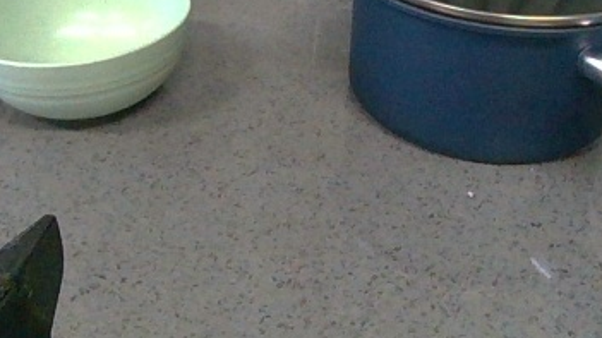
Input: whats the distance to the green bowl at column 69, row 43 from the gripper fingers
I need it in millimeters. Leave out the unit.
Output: 375
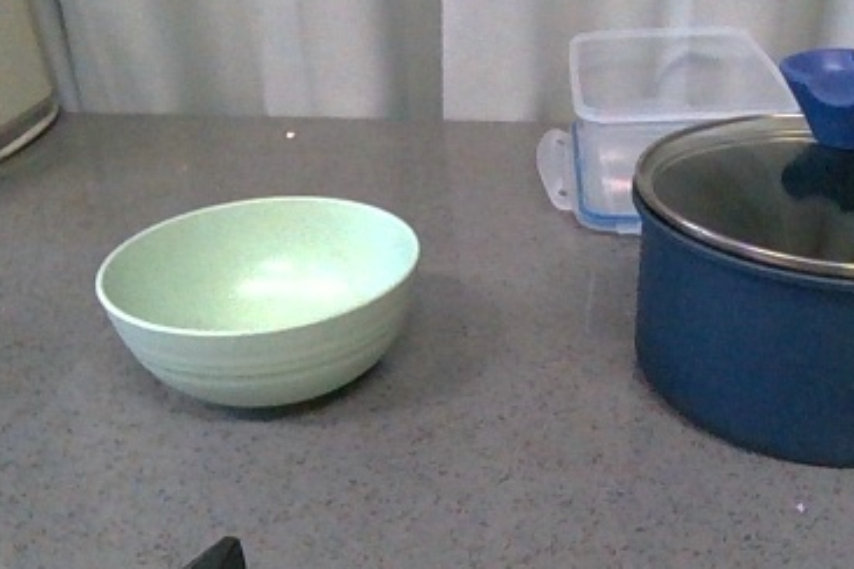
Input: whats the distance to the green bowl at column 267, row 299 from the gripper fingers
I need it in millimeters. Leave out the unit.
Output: 377
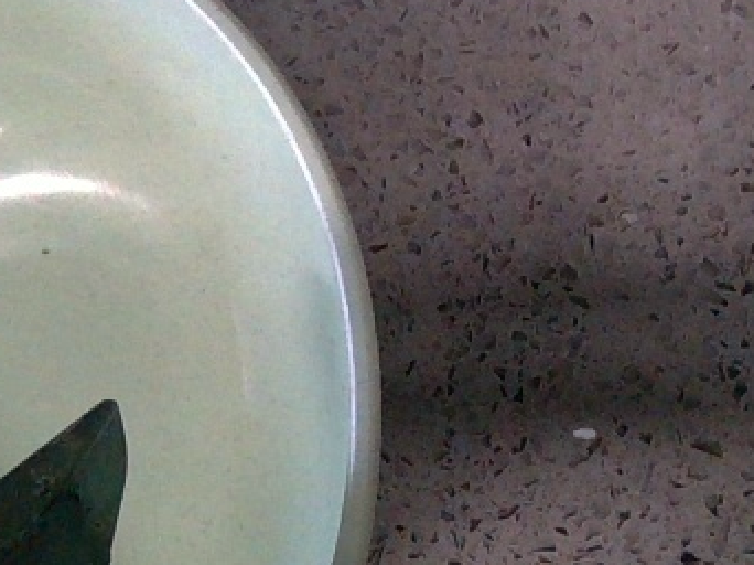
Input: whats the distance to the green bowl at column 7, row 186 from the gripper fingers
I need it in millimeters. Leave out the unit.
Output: 91
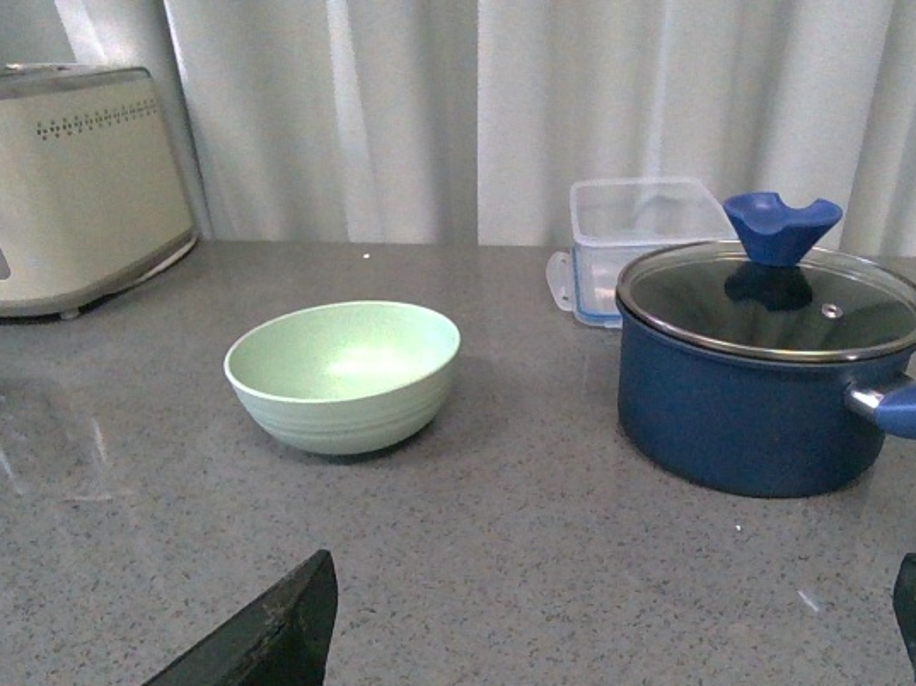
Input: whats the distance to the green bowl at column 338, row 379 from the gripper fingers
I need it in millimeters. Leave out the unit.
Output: 377
